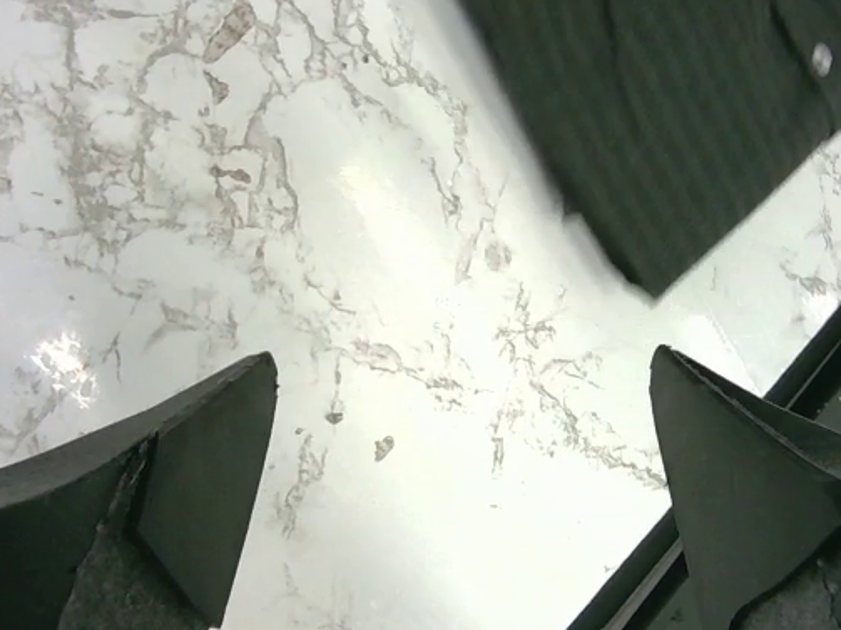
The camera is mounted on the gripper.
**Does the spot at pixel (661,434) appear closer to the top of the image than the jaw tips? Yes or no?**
No

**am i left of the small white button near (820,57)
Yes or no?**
Yes

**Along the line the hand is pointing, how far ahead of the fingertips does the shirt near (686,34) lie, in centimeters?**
Approx. 18.4 cm

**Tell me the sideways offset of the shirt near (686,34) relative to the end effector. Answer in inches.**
3.8 in right

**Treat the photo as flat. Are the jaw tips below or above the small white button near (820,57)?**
Below

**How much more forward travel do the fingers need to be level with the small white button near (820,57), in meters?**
Approx. 0.208 m

